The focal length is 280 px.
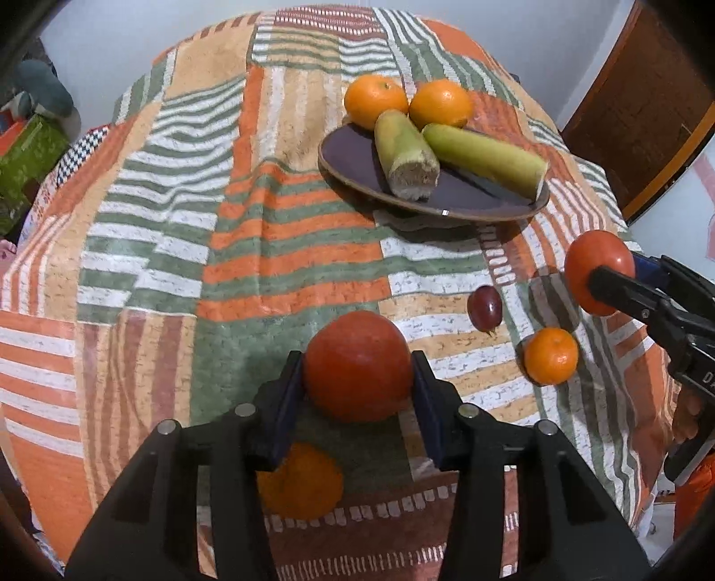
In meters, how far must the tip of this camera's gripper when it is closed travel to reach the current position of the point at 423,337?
0.037

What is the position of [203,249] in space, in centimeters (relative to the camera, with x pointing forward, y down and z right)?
(15.5, -2.5, -10.0)

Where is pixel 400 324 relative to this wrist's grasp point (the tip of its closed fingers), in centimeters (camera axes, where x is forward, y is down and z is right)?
(1.4, -1.5, 2.3)

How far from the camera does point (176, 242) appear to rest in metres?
0.146

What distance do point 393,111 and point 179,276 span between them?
215 mm

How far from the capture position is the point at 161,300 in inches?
5.08

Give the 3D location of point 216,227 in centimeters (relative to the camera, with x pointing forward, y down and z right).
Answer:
(16.3, -4.0, -9.5)

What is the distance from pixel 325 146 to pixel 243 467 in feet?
0.707

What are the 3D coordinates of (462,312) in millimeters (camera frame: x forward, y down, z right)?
(155, 15, 62)

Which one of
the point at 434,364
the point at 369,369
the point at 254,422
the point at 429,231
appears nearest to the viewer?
the point at 254,422

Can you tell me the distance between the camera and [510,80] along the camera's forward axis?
0.349 m

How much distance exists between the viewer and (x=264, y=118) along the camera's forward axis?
0.707ft

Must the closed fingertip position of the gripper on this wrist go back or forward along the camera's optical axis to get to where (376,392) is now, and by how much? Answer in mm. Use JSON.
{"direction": "back", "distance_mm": 35}

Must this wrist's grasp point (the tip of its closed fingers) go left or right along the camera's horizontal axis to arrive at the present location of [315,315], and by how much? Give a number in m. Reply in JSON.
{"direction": "left", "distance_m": 0.023}

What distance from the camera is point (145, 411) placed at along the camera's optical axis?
0.301 ft

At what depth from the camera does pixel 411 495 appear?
0.343 ft

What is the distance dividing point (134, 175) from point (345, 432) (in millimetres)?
261

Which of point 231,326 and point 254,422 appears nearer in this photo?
point 254,422

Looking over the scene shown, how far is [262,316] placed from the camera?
0.144m

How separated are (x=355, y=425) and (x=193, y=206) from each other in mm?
173

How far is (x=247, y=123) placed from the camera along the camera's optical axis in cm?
21.3

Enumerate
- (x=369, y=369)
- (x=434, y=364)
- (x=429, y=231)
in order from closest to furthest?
(x=369, y=369), (x=434, y=364), (x=429, y=231)

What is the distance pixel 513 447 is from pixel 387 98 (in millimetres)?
264

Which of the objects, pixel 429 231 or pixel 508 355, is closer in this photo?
pixel 508 355

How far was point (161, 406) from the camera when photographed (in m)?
0.096

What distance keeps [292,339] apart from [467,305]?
4.07 inches
